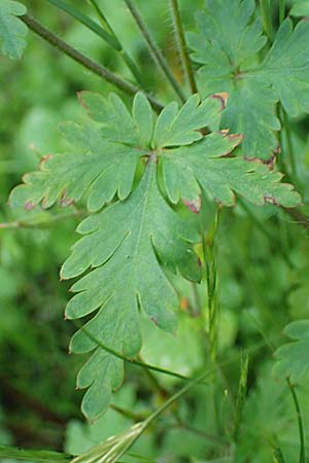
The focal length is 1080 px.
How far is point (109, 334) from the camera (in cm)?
29.2
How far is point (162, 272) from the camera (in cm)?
29.4
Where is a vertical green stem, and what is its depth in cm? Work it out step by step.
Location: (211, 285)
Edges: (213, 360), (217, 211)
Size in pixels = sqrt((217 - 213)^2 + (360 - 211)^2) = 149 px
Real size ≈ 4.2 cm
Depth = focal length * real size / size in pixels = 1080 * 4.2 / 149 = 30.4 cm
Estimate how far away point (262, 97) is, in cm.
31.0
